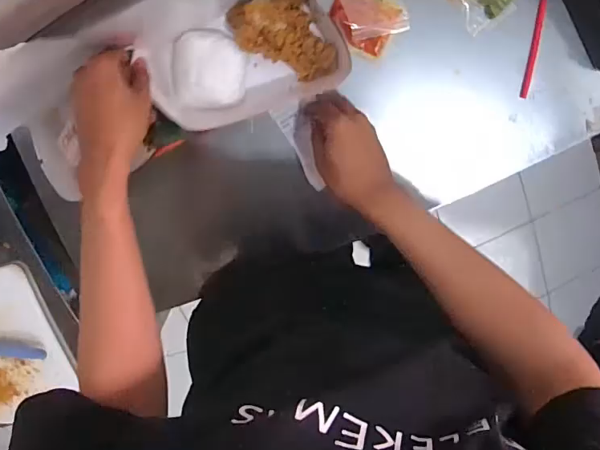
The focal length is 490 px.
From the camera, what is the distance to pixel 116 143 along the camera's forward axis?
400 millimetres

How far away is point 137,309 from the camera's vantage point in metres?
0.417

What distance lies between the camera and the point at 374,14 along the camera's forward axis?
0.535 metres

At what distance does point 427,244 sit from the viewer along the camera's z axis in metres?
0.466

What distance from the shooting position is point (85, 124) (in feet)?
1.331

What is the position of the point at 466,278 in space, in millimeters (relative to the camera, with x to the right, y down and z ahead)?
(151, 52, 430)

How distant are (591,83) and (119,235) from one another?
2.004 ft

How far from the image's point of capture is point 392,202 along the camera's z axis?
1.627 feet

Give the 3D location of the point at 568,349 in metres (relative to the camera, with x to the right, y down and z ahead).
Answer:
(0.220, 0.110, 0.356)

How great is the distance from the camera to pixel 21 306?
660mm

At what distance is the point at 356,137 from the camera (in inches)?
19.98

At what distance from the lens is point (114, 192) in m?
0.408

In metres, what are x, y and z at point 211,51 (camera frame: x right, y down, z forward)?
(-0.092, -0.179, 0.482)
